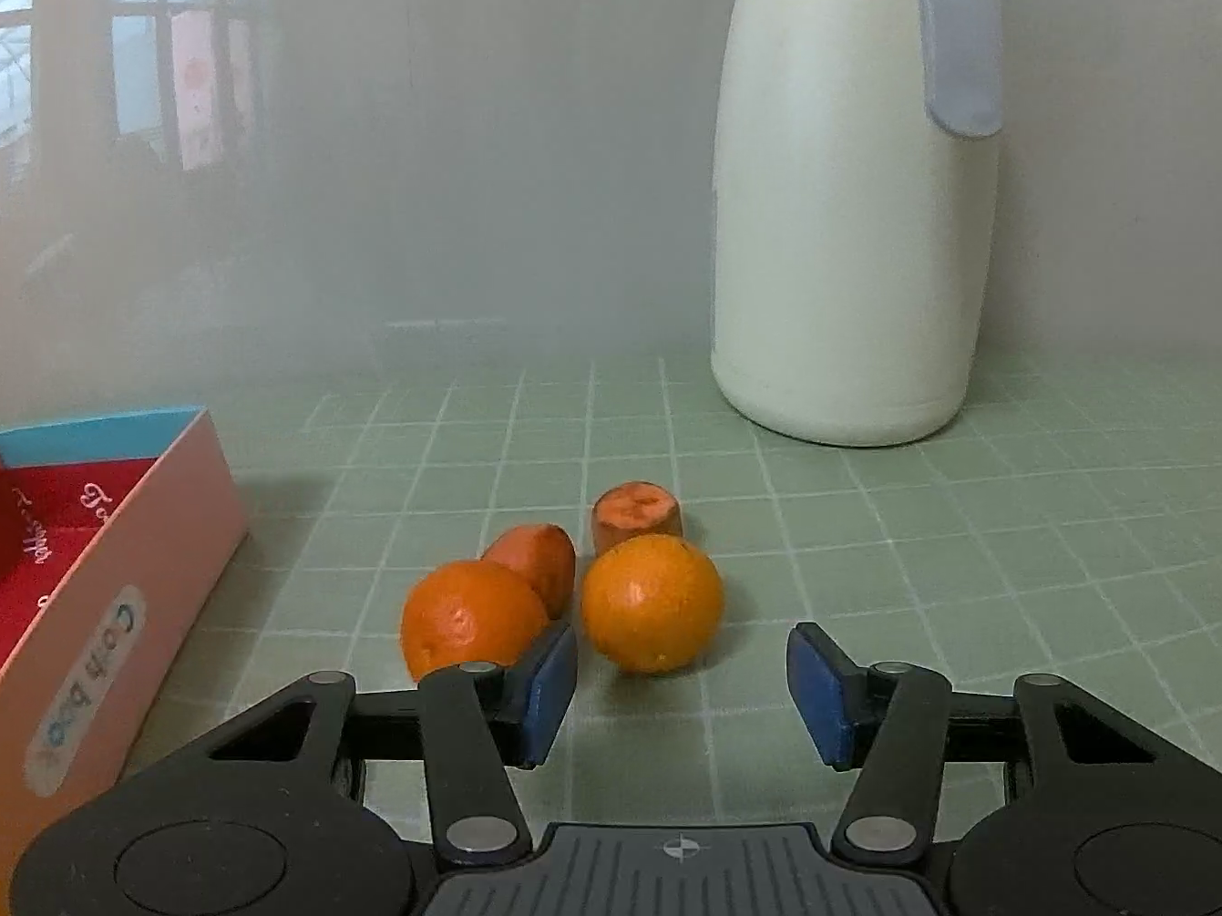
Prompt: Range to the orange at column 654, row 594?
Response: 17.2 centimeters

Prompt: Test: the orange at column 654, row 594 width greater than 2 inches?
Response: No

